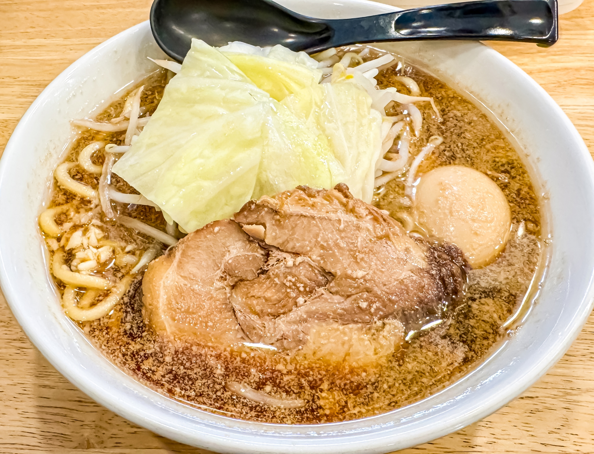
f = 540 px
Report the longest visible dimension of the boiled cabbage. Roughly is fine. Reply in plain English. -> Around 95 mm long.
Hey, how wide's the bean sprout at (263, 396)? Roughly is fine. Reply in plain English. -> 3 mm, roughly.
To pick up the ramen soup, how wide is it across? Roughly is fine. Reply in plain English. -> 173 mm, roughly.
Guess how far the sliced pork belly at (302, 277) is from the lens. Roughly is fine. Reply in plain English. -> It's roughly 174 mm from the lens.
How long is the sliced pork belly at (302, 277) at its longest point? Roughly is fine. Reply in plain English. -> It measures roughly 104 mm.
